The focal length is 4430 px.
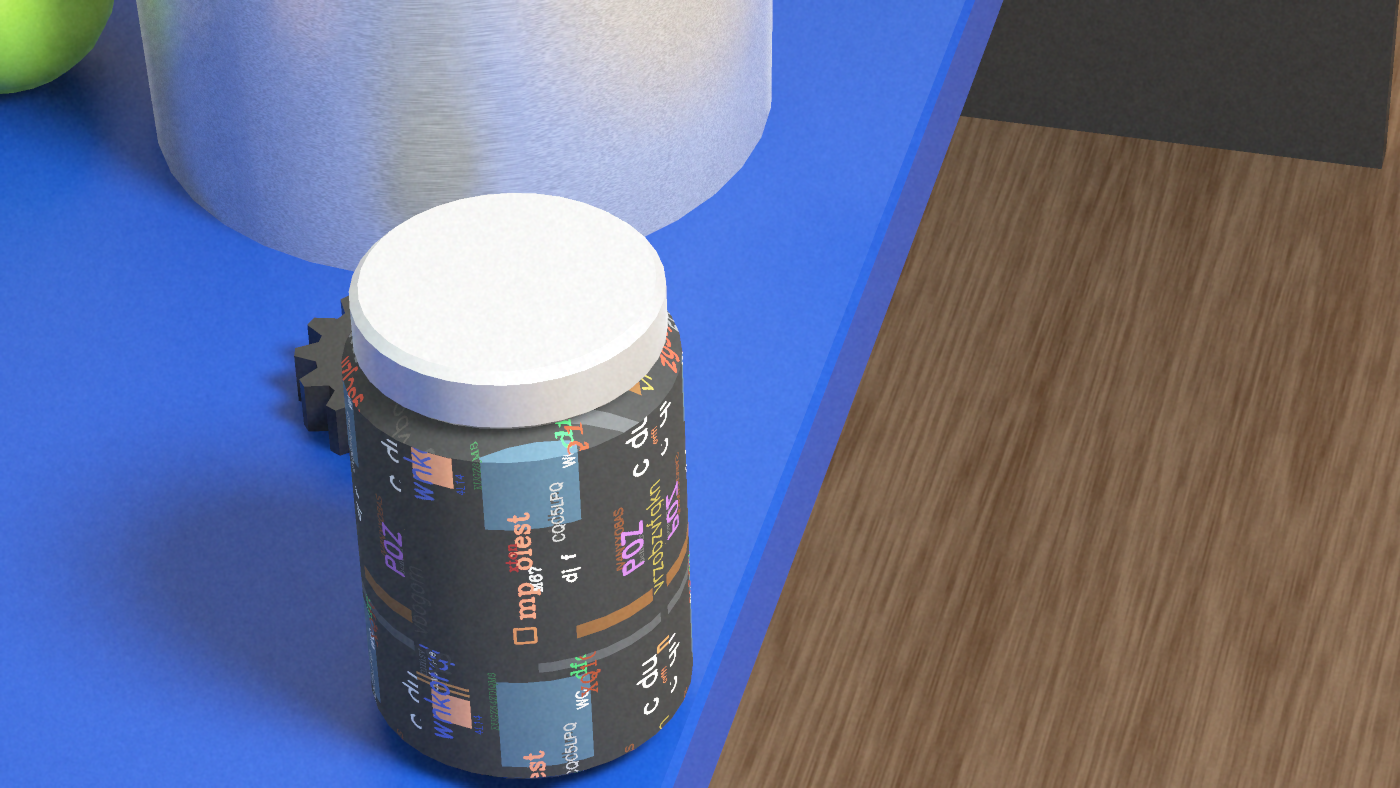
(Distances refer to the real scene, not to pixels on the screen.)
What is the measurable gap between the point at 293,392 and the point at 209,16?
0.315 ft

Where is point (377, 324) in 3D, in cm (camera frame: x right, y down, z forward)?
(-6.7, -1.4, 91.6)

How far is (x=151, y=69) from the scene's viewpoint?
1146mm

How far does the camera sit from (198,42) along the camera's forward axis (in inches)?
43.50

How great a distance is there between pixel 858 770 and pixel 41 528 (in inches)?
49.42

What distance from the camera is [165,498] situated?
1.054m

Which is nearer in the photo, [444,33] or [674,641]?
[674,641]

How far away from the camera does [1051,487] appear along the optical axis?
8.016ft

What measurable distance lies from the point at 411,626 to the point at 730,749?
1.342 metres

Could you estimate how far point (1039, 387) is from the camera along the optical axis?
2514mm

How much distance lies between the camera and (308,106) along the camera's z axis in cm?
109.4

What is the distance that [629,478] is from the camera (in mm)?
927

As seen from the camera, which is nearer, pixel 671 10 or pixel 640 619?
pixel 640 619

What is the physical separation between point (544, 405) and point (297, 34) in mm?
206

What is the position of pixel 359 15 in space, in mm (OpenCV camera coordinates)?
(-82, -91, 1071)

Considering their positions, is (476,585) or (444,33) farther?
(444,33)

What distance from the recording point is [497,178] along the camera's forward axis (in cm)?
110.1

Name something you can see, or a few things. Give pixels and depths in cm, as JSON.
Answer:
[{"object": "jar", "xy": [519, 484], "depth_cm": 91.5}]
